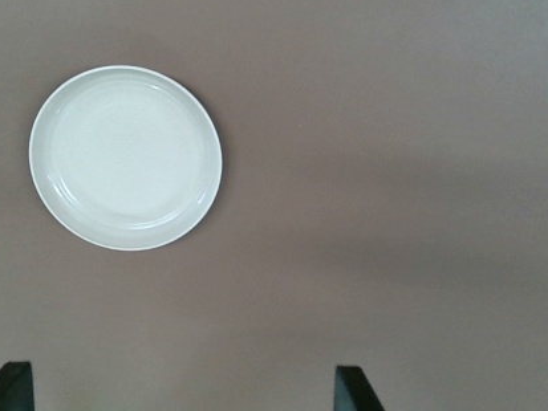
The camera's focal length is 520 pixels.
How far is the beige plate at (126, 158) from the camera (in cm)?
53.9
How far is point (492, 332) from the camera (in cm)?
62.4
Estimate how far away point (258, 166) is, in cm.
55.8
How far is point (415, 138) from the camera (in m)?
0.547
